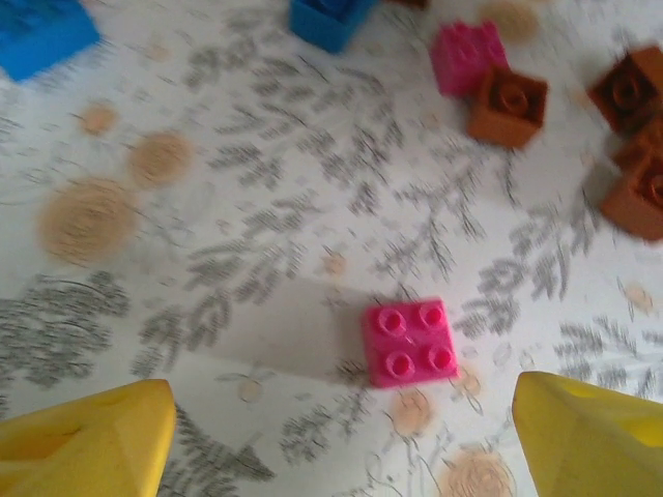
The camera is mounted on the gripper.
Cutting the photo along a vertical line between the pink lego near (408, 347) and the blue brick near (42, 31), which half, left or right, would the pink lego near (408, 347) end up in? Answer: Right
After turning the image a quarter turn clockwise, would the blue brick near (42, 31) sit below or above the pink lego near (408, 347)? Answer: Above
